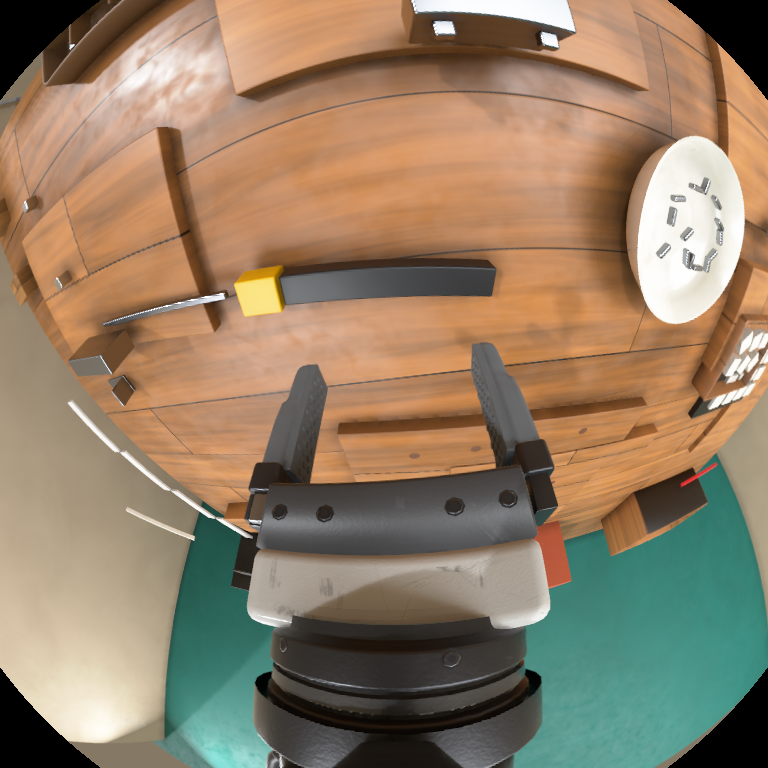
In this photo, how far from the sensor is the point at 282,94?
128mm

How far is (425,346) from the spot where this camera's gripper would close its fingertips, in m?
0.175

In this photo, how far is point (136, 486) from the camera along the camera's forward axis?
3.449 feet

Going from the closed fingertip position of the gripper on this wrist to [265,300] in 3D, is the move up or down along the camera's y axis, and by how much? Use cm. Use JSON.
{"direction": "up", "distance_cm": 6.2}

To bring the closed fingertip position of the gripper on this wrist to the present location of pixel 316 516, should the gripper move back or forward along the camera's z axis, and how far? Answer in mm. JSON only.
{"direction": "back", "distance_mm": 65}

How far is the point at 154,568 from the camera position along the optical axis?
98.5 centimetres

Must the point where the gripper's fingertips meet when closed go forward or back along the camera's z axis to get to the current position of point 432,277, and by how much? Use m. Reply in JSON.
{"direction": "forward", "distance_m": 0.089}

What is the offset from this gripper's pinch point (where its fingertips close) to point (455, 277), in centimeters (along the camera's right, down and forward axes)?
(5.3, -7.9, 8.8)

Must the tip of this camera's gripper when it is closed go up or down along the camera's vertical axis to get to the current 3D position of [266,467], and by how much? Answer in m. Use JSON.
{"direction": "down", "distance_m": 0.035}

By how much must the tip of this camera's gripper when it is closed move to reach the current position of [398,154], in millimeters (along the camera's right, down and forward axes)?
(6, -166, 39)

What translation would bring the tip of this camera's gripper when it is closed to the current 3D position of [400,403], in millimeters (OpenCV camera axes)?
(15, 32, 230)

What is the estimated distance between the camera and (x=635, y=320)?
9.99 inches

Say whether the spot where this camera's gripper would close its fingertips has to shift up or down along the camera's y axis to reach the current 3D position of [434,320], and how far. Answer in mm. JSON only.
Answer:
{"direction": "up", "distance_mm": 55}

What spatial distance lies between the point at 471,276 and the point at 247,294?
0.186 m

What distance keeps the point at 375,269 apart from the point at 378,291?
20 millimetres

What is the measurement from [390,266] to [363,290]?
0.030 m

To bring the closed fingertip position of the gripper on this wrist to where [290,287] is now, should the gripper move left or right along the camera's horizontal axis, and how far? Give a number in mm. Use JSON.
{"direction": "left", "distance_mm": 82}

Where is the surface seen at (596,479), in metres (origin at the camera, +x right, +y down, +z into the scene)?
(0.533, 0.240, 0.556)

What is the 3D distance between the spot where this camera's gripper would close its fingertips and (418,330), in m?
0.164

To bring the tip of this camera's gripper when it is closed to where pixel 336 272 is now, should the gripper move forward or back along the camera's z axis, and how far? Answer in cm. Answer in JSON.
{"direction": "forward", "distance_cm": 8.3}
